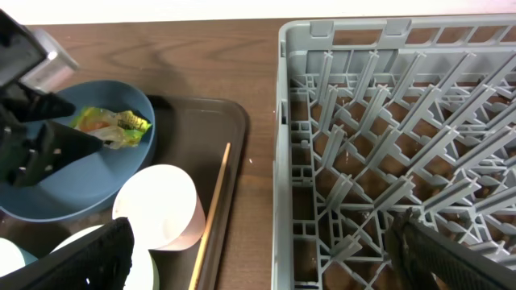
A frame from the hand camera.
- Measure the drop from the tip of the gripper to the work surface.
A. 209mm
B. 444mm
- A. 209mm
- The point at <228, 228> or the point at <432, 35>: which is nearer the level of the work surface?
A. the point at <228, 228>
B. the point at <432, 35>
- A. the point at <228, 228>
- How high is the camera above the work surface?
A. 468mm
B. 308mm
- B. 308mm
